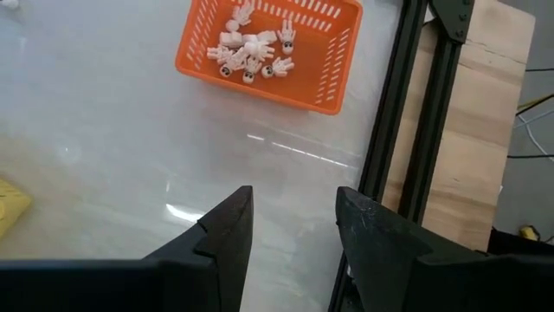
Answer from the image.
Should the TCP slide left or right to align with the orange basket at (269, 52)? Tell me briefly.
Left.

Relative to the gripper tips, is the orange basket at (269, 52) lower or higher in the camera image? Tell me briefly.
The orange basket at (269, 52) is higher in the camera image.

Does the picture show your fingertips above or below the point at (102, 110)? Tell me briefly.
In the picture, the fingertips are below the point at (102, 110).

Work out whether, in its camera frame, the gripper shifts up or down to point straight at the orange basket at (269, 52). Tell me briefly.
I'd say up.

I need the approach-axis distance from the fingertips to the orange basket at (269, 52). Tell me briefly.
Something like 21.6 centimetres.

